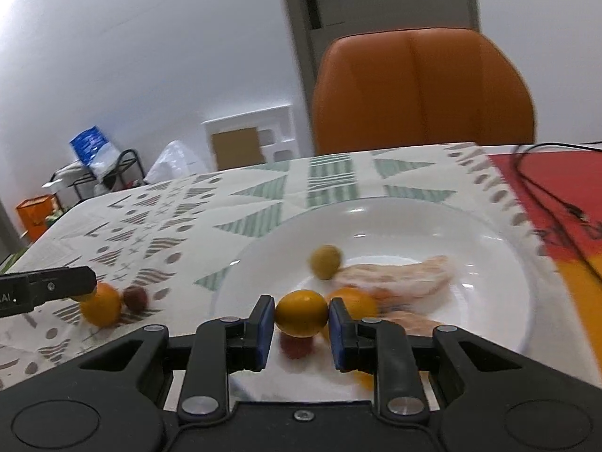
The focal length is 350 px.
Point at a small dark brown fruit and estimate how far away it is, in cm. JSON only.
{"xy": [294, 348], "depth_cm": 20.8}
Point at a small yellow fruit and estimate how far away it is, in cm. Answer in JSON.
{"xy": [302, 309], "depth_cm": 12.8}
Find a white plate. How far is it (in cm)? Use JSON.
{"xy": [488, 295], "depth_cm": 20.7}
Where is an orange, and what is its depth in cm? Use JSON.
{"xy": [101, 307], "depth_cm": 26.4}
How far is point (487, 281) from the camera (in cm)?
21.4
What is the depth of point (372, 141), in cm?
67.6
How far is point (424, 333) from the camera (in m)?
0.184
